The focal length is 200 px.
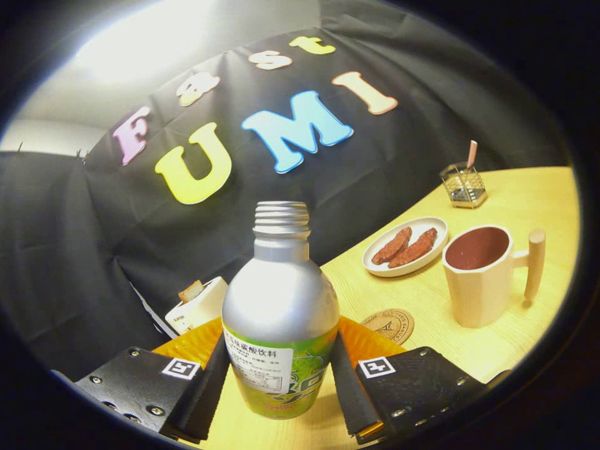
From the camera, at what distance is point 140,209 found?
661mm

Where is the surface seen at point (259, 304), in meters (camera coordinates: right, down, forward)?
(-0.018, 0.041, 0.084)

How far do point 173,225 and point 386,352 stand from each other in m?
0.789

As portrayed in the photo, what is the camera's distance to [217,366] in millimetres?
72

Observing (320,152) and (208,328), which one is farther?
(320,152)

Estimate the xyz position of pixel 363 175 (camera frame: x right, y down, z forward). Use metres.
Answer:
(0.223, -0.196, 0.674)

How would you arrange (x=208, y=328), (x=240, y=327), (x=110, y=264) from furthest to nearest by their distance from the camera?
1. (x=110, y=264)
2. (x=208, y=328)
3. (x=240, y=327)

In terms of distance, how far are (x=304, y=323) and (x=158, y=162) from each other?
89.1cm

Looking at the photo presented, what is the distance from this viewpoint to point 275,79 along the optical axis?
0.663m

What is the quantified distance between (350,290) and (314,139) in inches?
22.48

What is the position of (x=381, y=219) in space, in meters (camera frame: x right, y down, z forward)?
(0.287, -0.026, 0.681)

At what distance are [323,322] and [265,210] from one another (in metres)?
0.068

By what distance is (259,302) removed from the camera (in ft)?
0.278

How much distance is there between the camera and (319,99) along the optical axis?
26.20 inches

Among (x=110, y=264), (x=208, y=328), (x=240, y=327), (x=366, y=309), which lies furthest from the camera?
(x=110, y=264)

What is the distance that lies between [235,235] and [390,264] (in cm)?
50.7

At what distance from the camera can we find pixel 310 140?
0.665 m

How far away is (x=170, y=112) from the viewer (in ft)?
2.214

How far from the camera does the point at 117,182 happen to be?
66.0 cm

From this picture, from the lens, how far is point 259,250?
9.8 centimetres

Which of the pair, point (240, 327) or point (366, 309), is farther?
point (366, 309)

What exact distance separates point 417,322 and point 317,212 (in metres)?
0.511

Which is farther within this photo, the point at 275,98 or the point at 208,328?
the point at 275,98
